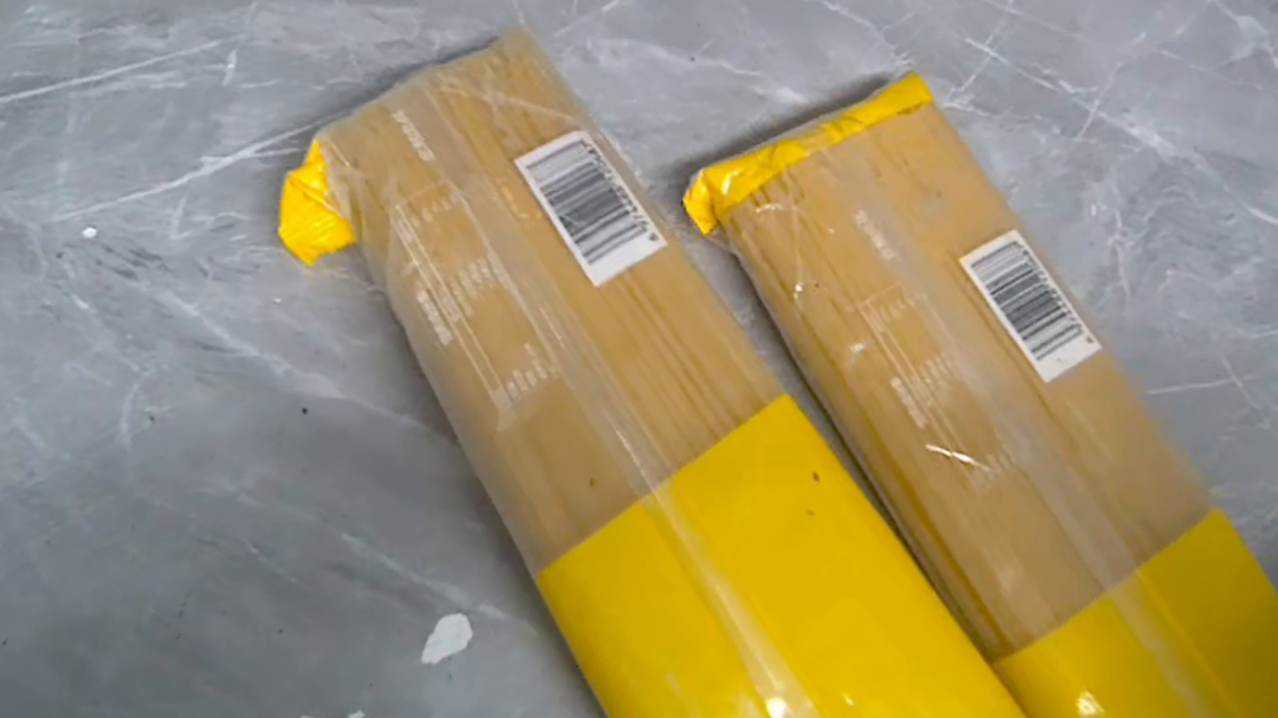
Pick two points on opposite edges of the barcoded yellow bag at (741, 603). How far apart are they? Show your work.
True size ≈ 7.6 cm
Edge pixels: (594, 694), (882, 516)
Size in pixels = √((882 − 594)² + (694 − 516)²) = 339 px
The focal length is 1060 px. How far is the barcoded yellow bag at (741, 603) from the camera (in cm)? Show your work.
Distance = focal length × true size / size in pixels = 1060 × 7.6 / 339 = 23.8 cm
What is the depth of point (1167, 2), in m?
0.39
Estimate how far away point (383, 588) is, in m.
0.26
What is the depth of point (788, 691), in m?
0.22
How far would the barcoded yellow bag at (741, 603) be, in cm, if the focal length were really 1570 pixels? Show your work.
Distance = focal length × true size / size in pixels = 1570 × 7.6 / 339 = 35.2 cm
